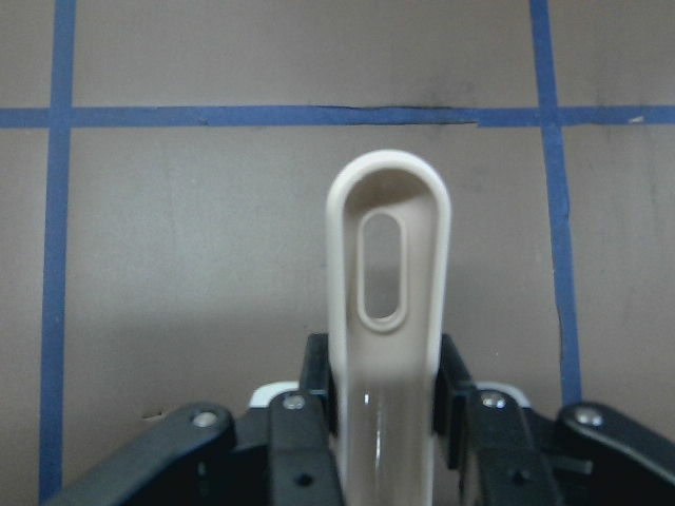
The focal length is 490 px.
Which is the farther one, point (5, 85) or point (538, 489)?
point (5, 85)

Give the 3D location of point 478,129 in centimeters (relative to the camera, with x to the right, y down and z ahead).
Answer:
(6.9, -6.2, 24.6)

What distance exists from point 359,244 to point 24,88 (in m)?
0.204

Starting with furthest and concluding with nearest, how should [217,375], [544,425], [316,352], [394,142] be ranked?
[394,142] → [217,375] → [316,352] → [544,425]

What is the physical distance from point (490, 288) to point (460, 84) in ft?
0.344

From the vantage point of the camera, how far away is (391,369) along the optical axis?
0.153 m

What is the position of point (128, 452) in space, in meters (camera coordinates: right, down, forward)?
(-0.040, 0.037, 0.090)

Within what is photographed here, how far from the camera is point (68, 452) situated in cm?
21.6

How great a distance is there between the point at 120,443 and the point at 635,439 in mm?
204

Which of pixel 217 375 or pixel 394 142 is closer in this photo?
pixel 217 375

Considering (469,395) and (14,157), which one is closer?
(469,395)

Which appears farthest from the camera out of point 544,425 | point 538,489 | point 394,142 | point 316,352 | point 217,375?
point 394,142

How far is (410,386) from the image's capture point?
0.494ft

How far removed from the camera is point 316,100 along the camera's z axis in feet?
0.807

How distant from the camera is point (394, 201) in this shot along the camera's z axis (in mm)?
144

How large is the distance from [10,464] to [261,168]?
0.175 meters

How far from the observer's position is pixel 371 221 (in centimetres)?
23.2

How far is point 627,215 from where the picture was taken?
242 millimetres

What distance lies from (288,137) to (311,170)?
2.0 centimetres

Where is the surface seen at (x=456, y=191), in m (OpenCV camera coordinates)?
(0.056, -0.030, 0.241)

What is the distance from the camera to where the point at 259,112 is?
0.243 meters

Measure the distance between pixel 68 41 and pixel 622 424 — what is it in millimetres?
284

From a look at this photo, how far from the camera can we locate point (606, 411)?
10.5cm
